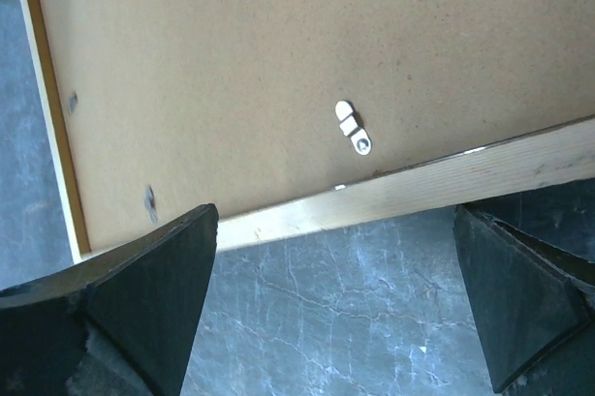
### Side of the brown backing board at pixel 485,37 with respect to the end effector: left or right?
right

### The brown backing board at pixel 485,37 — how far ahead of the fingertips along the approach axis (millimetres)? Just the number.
36

